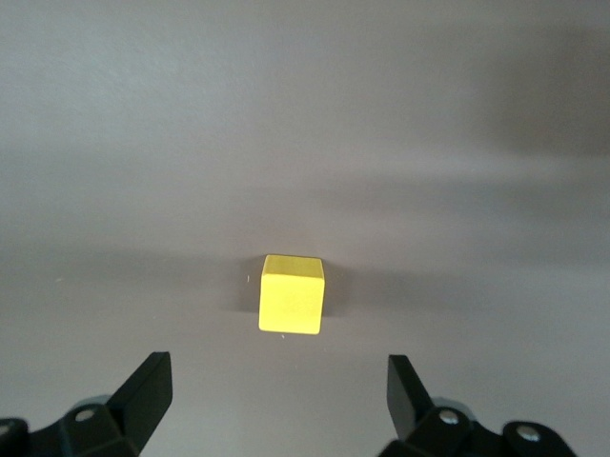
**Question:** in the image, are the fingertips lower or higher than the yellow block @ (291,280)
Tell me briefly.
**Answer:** The fingertips are lower in the image.

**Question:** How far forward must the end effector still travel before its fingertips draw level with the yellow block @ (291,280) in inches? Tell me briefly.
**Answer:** 4.8 inches or so.

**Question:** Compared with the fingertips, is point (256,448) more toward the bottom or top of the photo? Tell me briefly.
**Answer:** Point (256,448) is nearer the bottom of the photo than the fingertips.

